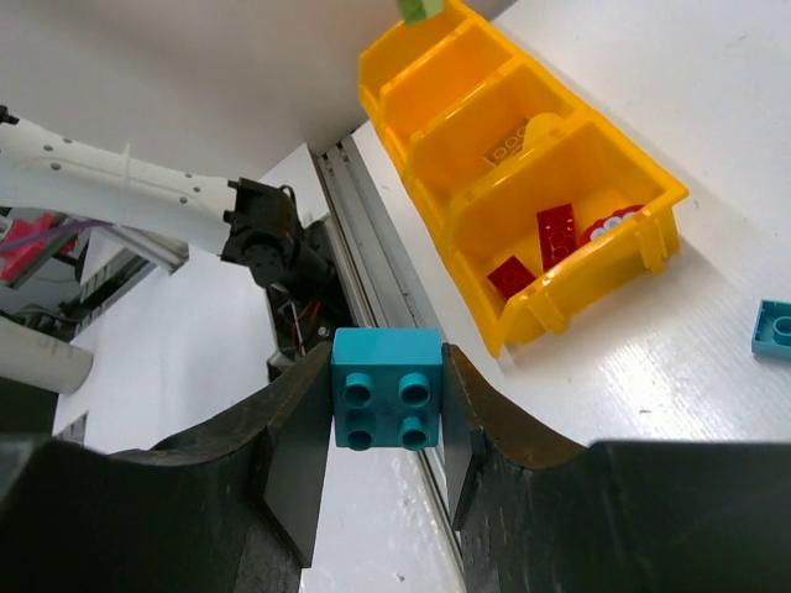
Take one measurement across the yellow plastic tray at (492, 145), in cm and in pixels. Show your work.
Real span ≈ 19.5 cm
Opposite edges: (419, 209), (601, 115)
Span in the image = sqrt((601 - 419)^2 + (209 - 115)^2) = 205 px
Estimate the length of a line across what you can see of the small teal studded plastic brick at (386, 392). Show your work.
Real span ≈ 3.4 cm
Opposite edges: (386, 329), (386, 446)
Span in the image = 446 - 329 = 117 px
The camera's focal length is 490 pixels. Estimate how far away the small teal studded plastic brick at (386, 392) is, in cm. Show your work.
Depth = focal length * real span / span in the image = 490 * 3.4 / 117 = 14.2 cm
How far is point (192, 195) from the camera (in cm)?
45.7
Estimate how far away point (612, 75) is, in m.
0.51
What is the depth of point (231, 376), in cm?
61.4
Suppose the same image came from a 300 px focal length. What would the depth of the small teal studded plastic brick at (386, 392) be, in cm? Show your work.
Depth = focal length * real span / span in the image = 300 * 3.4 / 117 = 8.7 cm
